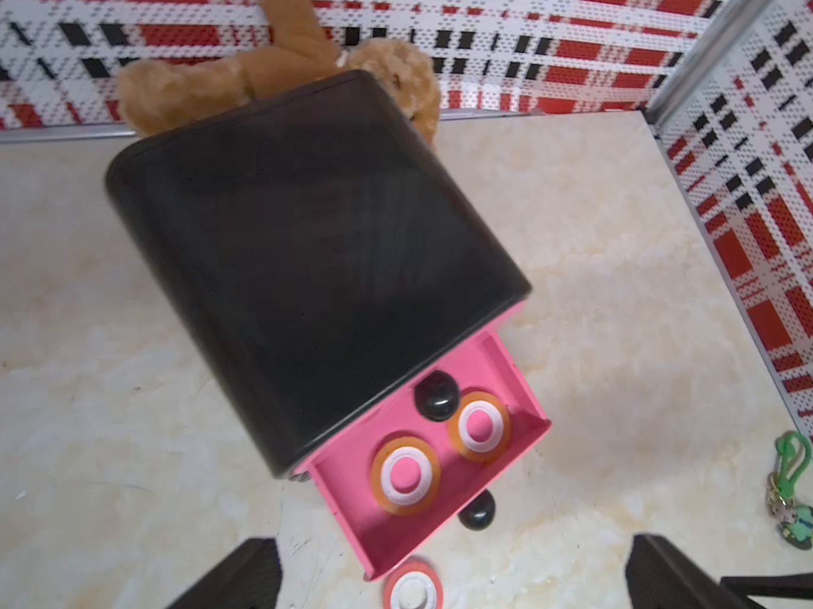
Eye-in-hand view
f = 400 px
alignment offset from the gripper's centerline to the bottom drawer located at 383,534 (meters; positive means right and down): [-0.045, 0.161]
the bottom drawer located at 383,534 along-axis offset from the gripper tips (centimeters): 13.0
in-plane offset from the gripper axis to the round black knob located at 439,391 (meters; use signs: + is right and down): [-0.005, 0.052]
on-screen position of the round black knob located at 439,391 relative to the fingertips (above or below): above
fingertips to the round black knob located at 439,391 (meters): 0.149
